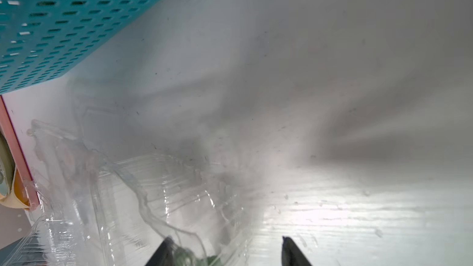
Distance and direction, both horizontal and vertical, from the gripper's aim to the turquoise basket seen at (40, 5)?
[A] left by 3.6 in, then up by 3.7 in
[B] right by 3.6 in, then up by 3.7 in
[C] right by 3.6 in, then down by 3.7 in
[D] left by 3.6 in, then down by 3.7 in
A
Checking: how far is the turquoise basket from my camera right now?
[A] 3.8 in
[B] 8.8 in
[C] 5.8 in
A
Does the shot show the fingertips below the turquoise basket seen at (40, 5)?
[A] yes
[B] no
A
